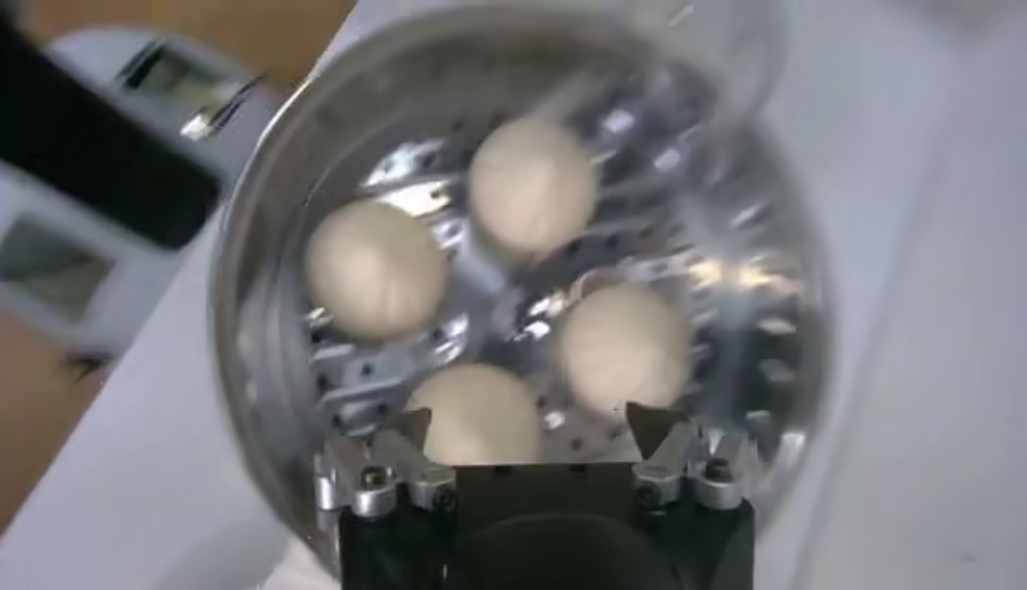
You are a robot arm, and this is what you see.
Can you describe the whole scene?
A gripper with two dark-tipped fingers reaches over a round metal steamer with a perforated bottom and several pale round buns inside. The steamer sits on a white surface. At the left are a black object and some light grey equipment, with a brown floor visible beyond the edge.
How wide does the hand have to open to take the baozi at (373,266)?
7.1 cm
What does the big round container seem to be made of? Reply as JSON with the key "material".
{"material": "metal"}
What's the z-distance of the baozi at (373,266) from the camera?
26.1 cm
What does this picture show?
It shows a robot gripper over a shiny round pot holding four pale, round buns.
